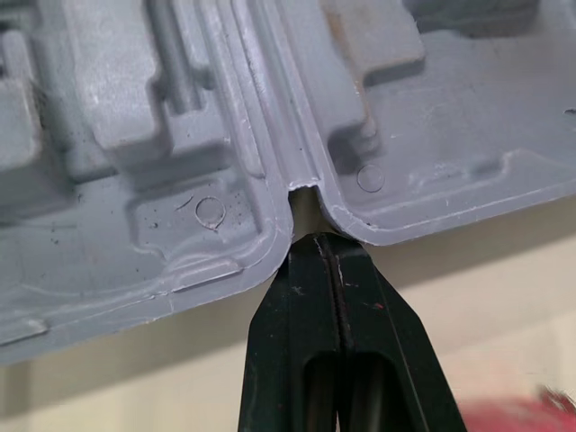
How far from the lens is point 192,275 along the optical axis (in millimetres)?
79

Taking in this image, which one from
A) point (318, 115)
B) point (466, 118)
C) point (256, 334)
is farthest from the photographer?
point (466, 118)

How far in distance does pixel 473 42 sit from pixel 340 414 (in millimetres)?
125

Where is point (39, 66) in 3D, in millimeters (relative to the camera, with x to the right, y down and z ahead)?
(-71, -42, 99)

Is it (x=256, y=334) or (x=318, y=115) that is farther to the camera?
(x=318, y=115)

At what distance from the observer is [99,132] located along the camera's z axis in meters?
0.09

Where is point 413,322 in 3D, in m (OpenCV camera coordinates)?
(0.022, 0.019, 0.062)

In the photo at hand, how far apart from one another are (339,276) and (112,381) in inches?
2.76

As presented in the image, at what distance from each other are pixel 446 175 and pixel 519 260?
0.03 m

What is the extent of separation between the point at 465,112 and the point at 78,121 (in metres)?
0.12

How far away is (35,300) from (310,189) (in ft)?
0.25

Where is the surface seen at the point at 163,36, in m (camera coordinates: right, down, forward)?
(-0.035, -0.051, 0.099)

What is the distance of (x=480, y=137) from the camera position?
0.363ft

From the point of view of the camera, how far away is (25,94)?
0.09 metres

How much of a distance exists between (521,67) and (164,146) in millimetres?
121

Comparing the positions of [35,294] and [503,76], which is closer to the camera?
[35,294]

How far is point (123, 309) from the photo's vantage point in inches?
3.01

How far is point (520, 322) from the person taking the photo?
103 mm

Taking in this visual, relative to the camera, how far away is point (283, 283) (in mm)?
73

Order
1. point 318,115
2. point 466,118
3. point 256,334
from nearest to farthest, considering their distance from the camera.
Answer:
point 256,334 < point 318,115 < point 466,118

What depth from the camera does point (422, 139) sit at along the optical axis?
0.11m

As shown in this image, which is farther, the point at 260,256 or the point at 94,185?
the point at 94,185

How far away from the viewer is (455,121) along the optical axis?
11.2 centimetres
